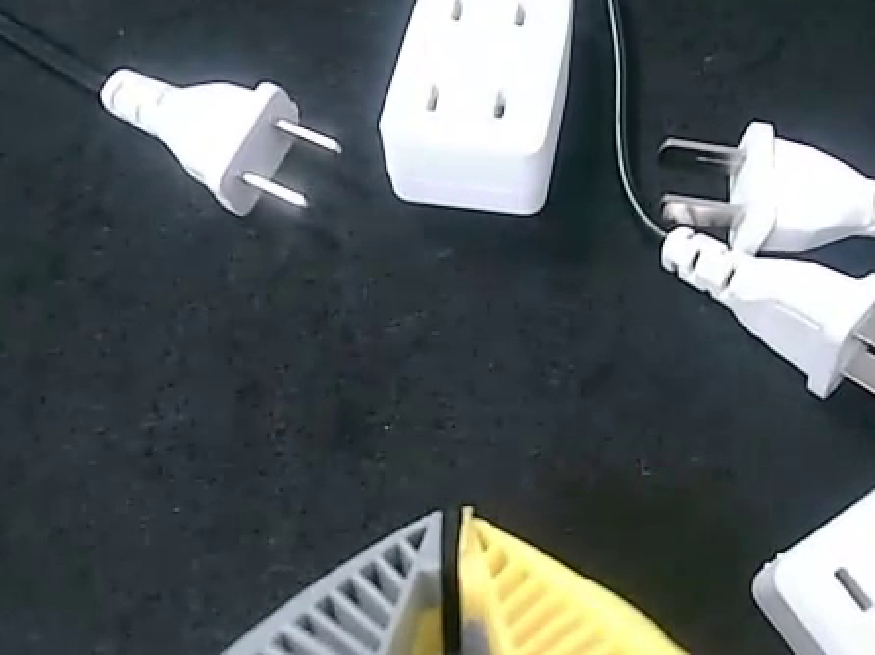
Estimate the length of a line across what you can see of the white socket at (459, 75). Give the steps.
True span ≈ 3.0 cm
Opposite edges: (395, 68), (565, 89)
Apparent span = √((565 − 395)² + (89 − 68)²) = 171 px
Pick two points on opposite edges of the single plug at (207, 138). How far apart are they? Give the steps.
True span ≈ 1.9 cm
Opposite edges: (184, 167), (249, 89)
Apparent span = √((249 − 184)² + (167 − 89)²) = 102 px
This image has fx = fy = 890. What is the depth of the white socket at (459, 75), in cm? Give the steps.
Depth = focal length × true span / apparent span = 890 × 3.0 / 171 = 15.6 cm
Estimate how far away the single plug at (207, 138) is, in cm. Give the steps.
Depth = focal length × true span / apparent span = 890 × 1.9 / 102 = 16.6 cm
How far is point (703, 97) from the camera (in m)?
0.177
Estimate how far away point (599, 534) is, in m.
0.155
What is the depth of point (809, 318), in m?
0.145
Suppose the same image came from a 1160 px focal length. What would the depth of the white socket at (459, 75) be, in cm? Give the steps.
Depth = focal length × true span / apparent span = 1160 × 3.0 / 171 = 20.4 cm
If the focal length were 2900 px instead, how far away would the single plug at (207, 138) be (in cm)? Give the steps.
Depth = focal length × true span / apparent span = 2900 × 1.9 / 102 = 54.0 cm
